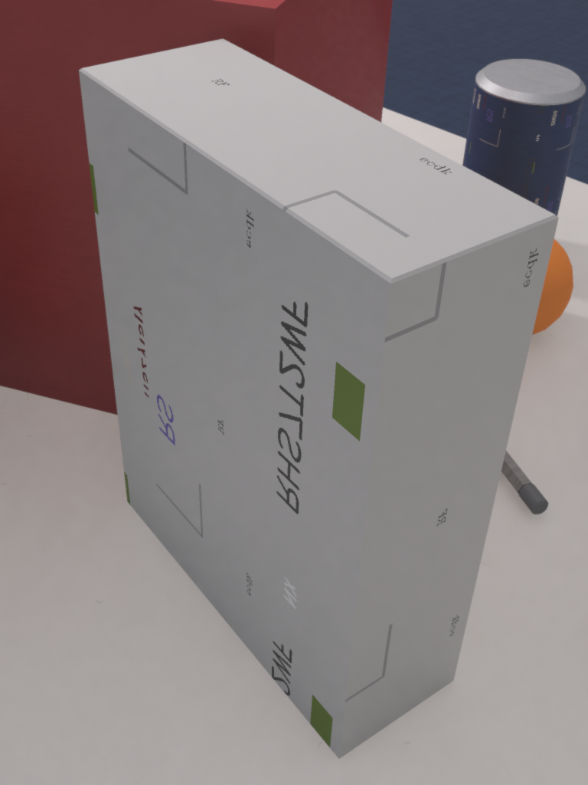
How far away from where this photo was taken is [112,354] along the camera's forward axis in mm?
401

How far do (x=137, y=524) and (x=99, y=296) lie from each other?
0.111 m

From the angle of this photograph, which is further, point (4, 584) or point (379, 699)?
point (4, 584)

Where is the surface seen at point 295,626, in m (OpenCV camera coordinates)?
(0.001, 0.085, 0.345)

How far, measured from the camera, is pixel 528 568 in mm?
433

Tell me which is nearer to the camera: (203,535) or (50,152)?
(203,535)

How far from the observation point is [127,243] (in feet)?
1.133

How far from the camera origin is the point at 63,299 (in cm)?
47.0

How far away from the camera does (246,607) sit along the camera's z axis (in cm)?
37.8

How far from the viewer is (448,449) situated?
11.16 inches

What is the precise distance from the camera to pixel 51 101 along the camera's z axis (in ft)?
1.328

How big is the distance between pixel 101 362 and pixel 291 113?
22.3 cm

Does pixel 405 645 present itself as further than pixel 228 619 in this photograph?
No

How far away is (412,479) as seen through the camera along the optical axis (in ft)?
0.918

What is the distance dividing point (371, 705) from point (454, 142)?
55.7 centimetres

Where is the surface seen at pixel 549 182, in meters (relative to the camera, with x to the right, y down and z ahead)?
(0.158, -0.130, 0.589)

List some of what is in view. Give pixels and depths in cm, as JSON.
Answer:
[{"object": "box", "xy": [309, 366], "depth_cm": 27.0}]

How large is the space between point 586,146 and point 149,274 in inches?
85.38
